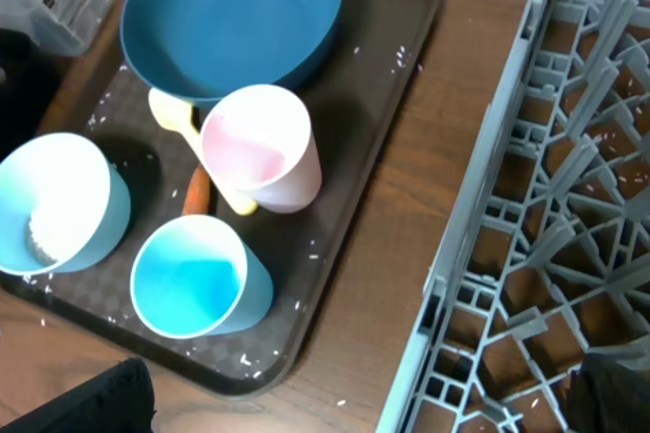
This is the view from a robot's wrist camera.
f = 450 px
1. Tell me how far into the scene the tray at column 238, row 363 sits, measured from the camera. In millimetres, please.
337mm.
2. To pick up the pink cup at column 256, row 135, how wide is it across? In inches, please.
3.0in.
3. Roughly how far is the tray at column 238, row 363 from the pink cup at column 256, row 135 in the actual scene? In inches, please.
6.8in.
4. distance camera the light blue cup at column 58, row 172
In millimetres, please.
389mm.
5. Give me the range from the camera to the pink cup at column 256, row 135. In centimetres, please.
33.5cm.
